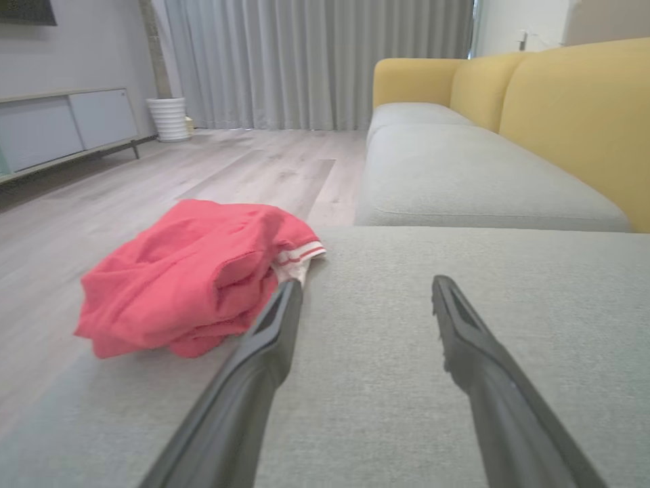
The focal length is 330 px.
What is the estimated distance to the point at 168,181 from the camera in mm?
2124

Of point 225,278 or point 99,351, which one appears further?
point 99,351

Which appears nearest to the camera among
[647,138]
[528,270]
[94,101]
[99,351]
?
[99,351]

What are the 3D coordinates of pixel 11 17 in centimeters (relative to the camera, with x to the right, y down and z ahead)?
(-179.3, -130.0, 201.5)

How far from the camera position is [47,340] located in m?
0.905

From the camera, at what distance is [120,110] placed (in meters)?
2.447

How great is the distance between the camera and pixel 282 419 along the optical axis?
0.222 meters

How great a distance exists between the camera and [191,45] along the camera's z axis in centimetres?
369.6

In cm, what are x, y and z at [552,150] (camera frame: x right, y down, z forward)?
(73.7, -30.6, 99.7)

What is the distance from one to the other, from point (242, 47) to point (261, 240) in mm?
4025

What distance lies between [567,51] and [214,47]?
11.723ft

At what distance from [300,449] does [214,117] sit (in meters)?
4.280

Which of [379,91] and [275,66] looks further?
[275,66]

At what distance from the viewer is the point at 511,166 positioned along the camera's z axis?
0.785 m

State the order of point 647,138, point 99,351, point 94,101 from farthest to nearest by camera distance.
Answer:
point 94,101, point 647,138, point 99,351

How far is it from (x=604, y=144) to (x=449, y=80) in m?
2.109

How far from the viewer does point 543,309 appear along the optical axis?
0.283m

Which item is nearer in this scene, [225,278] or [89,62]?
[225,278]

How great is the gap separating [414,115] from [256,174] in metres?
1.033

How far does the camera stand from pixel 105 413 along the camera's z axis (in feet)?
0.809

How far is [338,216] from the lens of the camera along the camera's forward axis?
1.521 m

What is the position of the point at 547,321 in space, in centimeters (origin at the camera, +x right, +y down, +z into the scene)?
(19.8, 6.9, 26.9)

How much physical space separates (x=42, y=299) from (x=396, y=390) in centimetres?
124.6
